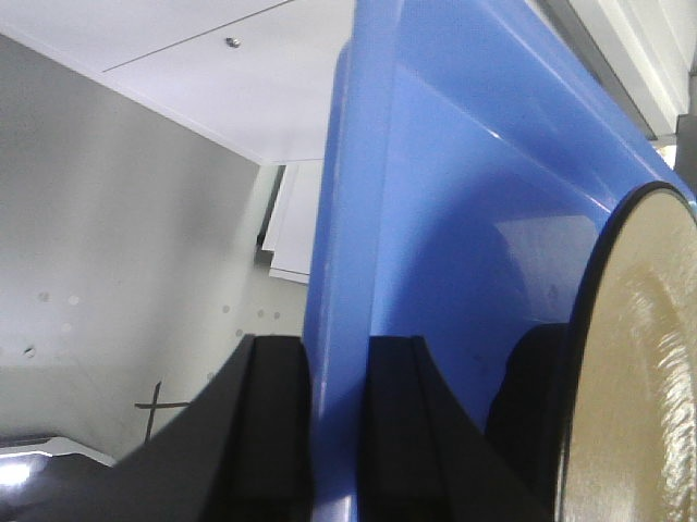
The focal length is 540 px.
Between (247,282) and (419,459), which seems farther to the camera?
(247,282)

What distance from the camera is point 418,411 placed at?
86mm

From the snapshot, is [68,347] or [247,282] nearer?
[68,347]

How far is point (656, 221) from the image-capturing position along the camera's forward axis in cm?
19.4

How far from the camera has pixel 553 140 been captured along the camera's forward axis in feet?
0.76

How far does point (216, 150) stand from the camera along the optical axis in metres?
1.30

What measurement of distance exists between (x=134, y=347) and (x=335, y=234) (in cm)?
119.9

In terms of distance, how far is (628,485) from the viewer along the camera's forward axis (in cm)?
19.4

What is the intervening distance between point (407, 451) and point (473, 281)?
14.1 centimetres

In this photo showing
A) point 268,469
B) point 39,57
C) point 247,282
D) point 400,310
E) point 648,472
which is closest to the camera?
point 268,469

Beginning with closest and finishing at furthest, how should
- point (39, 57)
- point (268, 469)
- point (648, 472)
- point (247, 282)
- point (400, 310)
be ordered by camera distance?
point (268, 469)
point (400, 310)
point (648, 472)
point (39, 57)
point (247, 282)

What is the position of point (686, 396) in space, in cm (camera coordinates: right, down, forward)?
(15.5, 7.1, 23.9)

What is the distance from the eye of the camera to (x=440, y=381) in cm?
9.3

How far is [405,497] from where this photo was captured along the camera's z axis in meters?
0.07

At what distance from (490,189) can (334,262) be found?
5.16 inches

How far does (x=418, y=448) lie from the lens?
0.08 meters

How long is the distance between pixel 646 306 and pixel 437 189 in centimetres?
9.4

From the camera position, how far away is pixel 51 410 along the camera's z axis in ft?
3.50

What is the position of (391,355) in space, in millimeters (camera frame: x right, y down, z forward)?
(10, 22, 101)

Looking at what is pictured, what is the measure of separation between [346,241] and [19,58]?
1.07 meters

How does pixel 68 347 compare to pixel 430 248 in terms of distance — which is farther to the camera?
pixel 68 347

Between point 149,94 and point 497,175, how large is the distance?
985 mm

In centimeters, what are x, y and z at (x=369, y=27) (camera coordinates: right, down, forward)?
(0.8, -4.9, 12.7)
